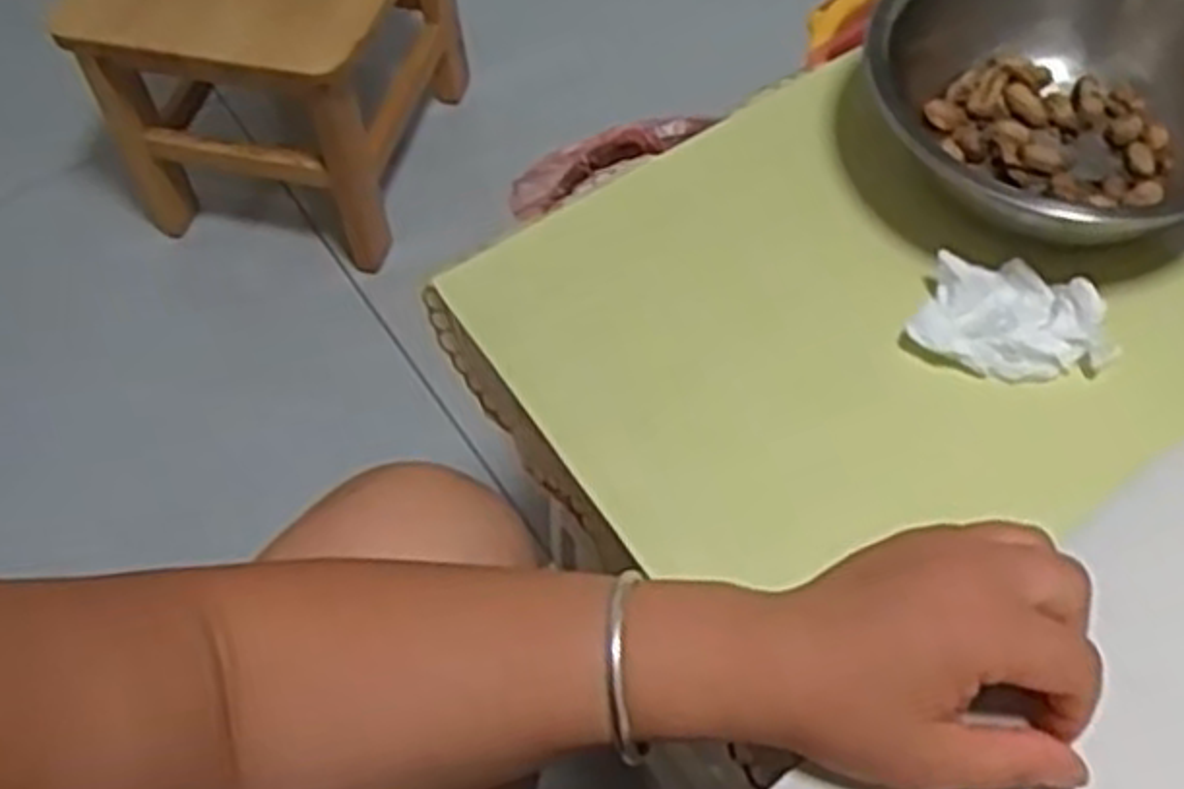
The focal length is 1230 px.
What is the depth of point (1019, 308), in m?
0.543
